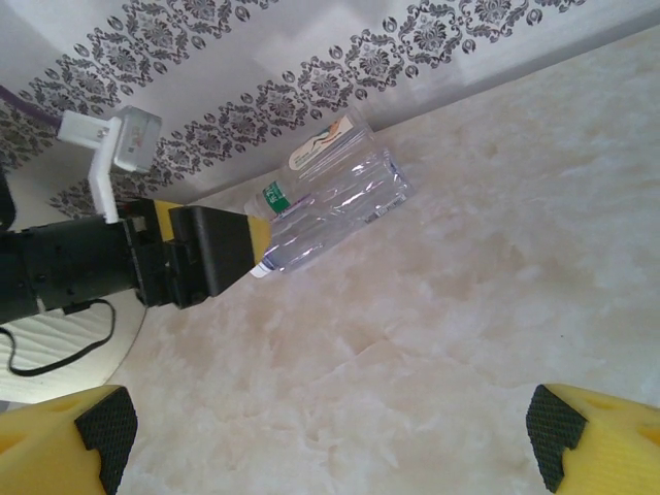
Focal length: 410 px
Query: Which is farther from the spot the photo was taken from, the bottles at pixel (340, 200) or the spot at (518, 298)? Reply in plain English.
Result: Seen from the camera, of the bottles at pixel (340, 200) and the spot at (518, 298) the further one is the bottles at pixel (340, 200).
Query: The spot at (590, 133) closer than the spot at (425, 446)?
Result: no
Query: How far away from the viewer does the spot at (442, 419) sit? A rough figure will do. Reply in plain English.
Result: From the lens, the spot at (442, 419) is about 281 mm away.
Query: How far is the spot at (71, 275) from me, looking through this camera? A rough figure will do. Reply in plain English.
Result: The spot at (71, 275) is at a depth of 242 mm.
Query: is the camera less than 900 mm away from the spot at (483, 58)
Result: yes
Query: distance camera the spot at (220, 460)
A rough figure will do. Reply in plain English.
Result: From the viewpoint of this photo, the spot at (220, 460) is 362 mm away.
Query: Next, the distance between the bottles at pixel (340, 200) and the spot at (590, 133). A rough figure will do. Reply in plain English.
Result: The segment joining the bottles at pixel (340, 200) and the spot at (590, 133) has a length of 216 mm.
